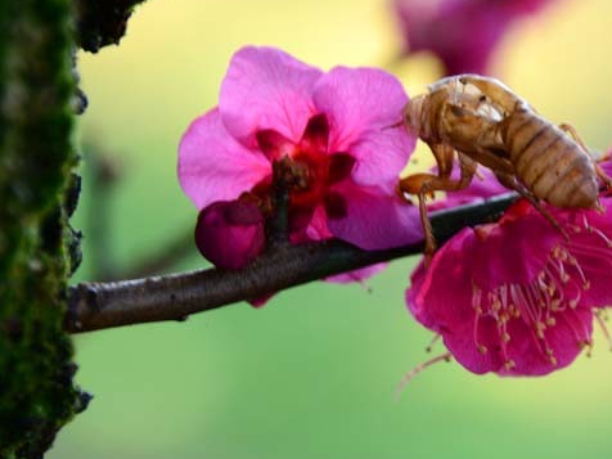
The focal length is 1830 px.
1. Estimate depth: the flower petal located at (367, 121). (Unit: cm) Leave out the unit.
20.8
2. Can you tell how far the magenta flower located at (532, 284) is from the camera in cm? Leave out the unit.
21.0
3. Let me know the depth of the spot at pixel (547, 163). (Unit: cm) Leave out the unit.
18.9
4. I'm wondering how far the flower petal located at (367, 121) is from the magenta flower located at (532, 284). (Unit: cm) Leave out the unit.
2.7
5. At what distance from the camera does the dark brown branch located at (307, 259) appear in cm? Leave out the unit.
19.5
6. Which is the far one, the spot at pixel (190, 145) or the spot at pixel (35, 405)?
spot at pixel (190, 145)
